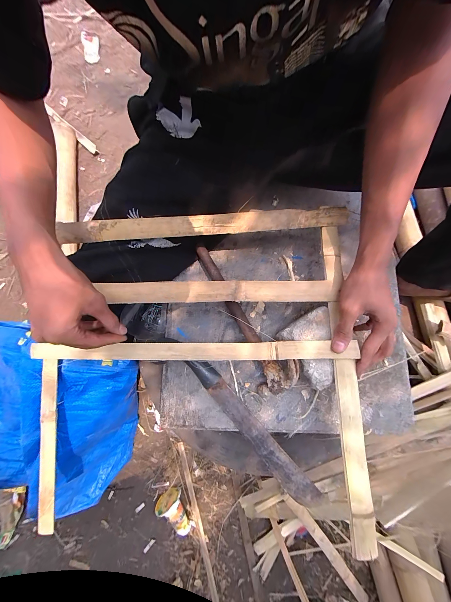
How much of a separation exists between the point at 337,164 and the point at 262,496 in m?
0.750

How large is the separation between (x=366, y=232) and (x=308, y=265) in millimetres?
145

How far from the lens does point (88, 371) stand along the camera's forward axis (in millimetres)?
422

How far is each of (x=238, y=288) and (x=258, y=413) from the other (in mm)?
230

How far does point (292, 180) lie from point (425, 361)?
0.542 m

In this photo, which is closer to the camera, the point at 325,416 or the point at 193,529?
the point at 325,416

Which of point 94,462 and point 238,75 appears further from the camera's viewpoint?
point 94,462

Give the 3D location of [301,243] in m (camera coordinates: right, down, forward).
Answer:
(0.154, -0.117, 0.450)

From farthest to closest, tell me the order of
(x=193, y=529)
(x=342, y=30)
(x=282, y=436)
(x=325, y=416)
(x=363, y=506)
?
(x=193, y=529) > (x=282, y=436) > (x=325, y=416) > (x=363, y=506) > (x=342, y=30)

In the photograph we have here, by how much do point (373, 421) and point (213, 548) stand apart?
0.575 meters

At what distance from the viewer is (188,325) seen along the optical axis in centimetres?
43.1

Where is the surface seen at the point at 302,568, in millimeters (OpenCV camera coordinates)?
(200, 701, 579)

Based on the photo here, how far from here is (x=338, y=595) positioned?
0.562 m

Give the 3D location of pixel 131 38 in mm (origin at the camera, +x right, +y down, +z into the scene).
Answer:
(-90, -252, 212)

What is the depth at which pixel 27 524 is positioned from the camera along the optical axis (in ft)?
1.970

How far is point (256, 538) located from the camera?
0.597 meters

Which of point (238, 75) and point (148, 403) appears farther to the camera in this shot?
point (148, 403)

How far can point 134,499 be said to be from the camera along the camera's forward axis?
61.9 cm

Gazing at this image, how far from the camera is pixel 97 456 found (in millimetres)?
540

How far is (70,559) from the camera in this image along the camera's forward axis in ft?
1.906

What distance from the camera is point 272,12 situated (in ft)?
0.600

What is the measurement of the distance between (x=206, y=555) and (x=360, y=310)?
757 millimetres

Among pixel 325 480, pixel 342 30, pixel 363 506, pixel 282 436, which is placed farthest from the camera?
pixel 325 480
